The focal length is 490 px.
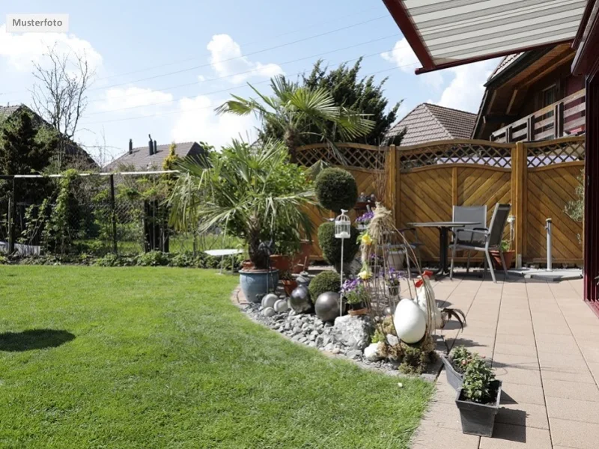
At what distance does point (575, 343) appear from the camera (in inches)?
153

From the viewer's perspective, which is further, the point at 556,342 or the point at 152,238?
the point at 152,238

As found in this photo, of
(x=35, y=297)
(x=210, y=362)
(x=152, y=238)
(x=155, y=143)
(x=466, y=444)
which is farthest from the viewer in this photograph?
(x=155, y=143)

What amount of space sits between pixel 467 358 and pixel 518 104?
40.6ft

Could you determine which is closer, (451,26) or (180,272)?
(451,26)

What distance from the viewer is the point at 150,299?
18.3ft

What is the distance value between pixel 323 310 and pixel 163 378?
1763mm

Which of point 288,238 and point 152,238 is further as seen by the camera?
point 152,238

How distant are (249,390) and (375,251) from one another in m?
1.43

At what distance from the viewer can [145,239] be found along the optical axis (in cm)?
960

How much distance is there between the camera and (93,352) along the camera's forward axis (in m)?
3.58

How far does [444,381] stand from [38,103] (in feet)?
62.6

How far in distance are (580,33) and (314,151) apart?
523cm

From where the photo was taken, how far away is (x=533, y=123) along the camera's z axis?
10.4 metres

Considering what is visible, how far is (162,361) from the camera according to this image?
341 cm

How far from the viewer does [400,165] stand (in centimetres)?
862

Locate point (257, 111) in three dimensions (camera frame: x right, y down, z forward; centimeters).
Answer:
(-72, -193, 840)

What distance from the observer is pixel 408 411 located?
8.60 ft

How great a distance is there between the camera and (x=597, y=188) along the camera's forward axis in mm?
5329

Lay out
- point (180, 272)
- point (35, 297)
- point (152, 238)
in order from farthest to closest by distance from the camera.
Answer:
1. point (152, 238)
2. point (180, 272)
3. point (35, 297)

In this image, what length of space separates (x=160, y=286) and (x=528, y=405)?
500cm

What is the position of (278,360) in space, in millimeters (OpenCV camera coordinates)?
(-154, 978, 3528)

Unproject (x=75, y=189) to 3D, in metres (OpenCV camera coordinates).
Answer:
(-4.54, -0.71, 9.93)
